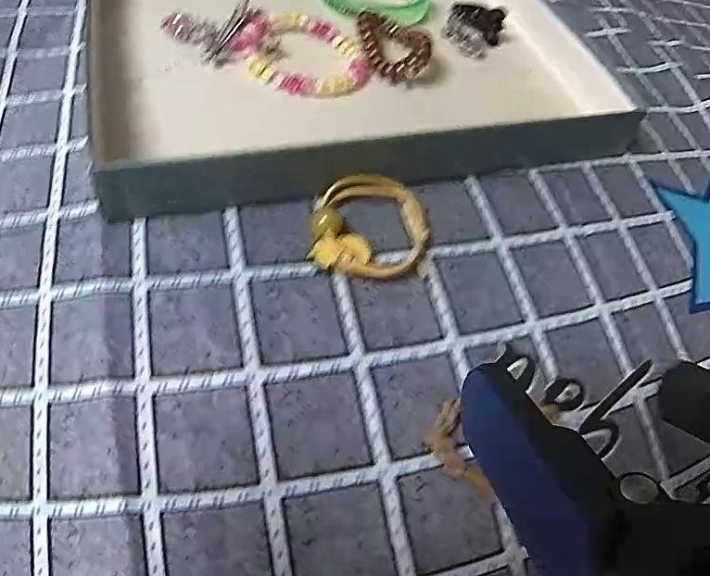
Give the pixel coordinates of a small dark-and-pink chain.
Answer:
[208,29]

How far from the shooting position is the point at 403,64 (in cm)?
29.1

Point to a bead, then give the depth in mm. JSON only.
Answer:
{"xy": [369, 230], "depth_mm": 246}

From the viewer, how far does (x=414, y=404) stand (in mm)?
208

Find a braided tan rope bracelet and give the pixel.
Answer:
[448, 443]

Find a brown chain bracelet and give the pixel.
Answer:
[395, 46]

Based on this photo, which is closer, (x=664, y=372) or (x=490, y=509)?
(x=490, y=509)

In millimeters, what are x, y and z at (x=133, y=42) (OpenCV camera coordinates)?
(-123, -139, 285)

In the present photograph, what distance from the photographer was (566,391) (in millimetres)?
222

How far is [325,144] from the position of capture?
0.221m

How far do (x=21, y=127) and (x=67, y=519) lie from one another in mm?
196

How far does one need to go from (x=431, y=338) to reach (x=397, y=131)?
11.3 cm

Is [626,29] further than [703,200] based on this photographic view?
Yes

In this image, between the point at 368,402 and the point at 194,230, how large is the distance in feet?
0.329

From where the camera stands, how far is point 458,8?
0.339 m

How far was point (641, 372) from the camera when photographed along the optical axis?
0.767ft

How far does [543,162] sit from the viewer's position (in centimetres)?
28.7

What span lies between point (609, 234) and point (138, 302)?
226mm

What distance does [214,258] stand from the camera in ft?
0.735

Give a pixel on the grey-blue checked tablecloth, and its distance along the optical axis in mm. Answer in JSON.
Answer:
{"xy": [69, 307], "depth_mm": 200}

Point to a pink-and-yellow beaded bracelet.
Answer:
(308, 55)

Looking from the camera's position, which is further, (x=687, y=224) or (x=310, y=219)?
(x=687, y=224)

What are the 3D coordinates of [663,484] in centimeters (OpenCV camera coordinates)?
(13.3, 8.5, 20.6)
